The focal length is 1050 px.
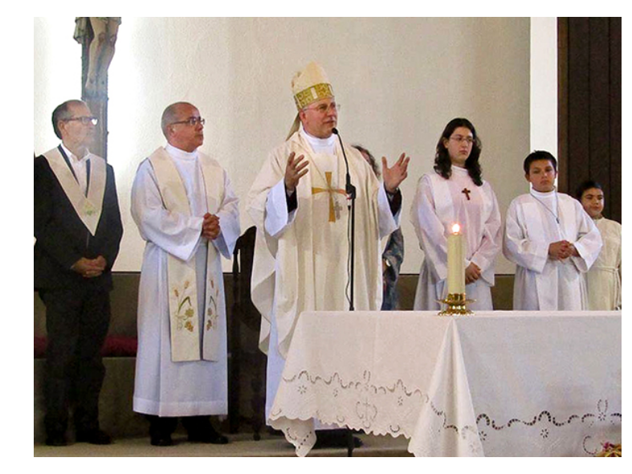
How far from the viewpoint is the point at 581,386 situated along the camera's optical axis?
10.2 ft

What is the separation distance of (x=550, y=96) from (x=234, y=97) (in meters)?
2.64

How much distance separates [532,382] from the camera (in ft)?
10.1

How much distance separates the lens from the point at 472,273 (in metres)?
6.02

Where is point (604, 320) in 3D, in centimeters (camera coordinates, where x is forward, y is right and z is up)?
(316, 87, -25)

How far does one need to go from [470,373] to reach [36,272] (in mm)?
3476

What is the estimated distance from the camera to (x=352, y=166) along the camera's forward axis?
5834mm

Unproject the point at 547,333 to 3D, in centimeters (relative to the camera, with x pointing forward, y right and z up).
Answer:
(310, 68, -29)

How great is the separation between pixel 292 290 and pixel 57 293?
51.7 inches

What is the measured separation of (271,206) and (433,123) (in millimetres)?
3898

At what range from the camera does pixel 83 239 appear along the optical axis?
5.92 meters

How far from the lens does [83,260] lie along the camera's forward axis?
5.79 m

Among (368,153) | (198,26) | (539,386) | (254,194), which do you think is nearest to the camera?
(539,386)

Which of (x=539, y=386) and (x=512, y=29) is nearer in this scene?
(x=539, y=386)

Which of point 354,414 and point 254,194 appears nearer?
point 354,414

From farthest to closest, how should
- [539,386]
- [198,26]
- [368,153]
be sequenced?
[198,26] > [368,153] > [539,386]

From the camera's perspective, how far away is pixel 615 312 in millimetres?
3304

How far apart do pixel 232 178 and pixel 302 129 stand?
278cm

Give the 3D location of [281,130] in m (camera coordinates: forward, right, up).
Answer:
(8.81, -0.29, 0.89)

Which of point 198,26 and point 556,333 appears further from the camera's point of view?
point 198,26

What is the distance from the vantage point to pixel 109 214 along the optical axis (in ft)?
19.8

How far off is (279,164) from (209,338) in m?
1.05

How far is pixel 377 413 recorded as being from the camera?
134 inches
